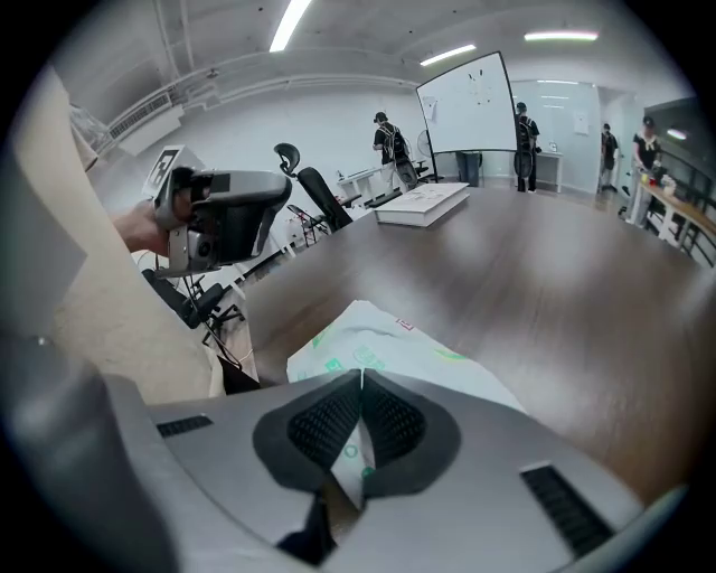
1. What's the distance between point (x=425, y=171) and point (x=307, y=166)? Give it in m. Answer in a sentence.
The estimated distance from point (x=307, y=166) to point (x=425, y=171) is 3.27m.
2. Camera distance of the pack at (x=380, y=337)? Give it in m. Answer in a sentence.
The camera sees the pack at (x=380, y=337) at a depth of 0.14m.
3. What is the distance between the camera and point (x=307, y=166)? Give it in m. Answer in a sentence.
The image puts point (x=307, y=166) at a depth of 2.64m.
